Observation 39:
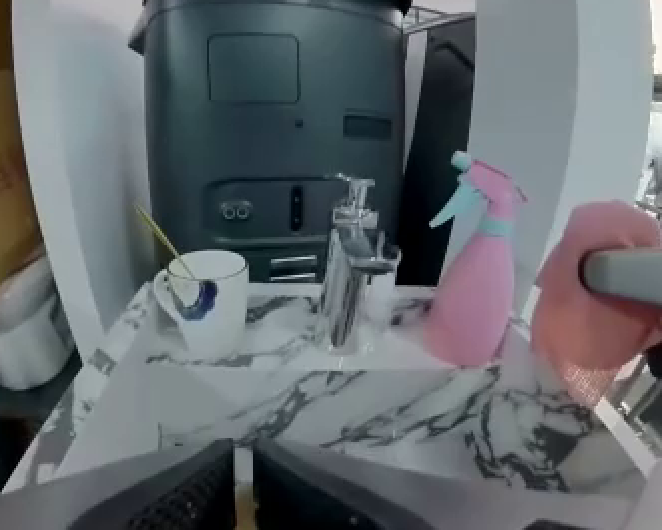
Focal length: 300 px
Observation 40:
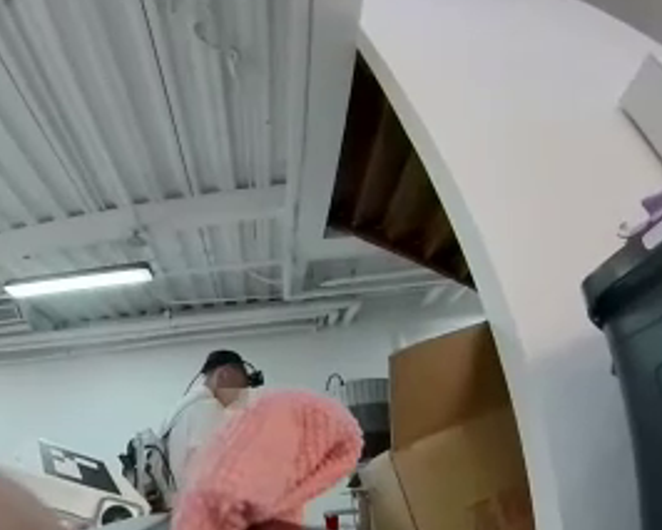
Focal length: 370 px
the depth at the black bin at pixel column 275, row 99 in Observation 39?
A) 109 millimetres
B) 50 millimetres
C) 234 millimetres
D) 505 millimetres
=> D
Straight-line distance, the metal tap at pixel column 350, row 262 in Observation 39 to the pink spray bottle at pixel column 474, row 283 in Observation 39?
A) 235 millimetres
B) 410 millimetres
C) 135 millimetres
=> C
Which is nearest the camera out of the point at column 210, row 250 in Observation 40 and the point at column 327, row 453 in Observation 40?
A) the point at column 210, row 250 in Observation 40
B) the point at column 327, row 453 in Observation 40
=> B
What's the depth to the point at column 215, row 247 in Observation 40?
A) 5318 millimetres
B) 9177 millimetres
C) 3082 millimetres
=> C
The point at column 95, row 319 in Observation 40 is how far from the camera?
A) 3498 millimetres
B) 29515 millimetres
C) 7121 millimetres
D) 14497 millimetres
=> A
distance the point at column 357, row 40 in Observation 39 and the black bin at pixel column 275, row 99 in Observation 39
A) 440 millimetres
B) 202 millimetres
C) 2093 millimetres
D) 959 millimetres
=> B
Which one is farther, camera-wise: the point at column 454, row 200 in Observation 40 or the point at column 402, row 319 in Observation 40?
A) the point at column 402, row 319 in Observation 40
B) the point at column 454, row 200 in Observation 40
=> A
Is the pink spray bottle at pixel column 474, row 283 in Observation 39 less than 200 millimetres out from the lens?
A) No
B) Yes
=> A
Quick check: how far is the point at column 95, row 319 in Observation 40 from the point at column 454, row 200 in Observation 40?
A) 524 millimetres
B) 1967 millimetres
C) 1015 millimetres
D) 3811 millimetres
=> D
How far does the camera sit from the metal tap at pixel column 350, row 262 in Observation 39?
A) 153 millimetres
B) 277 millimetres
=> B
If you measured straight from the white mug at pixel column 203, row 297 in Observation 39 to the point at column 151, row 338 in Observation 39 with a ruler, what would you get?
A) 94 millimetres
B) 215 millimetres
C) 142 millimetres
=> A
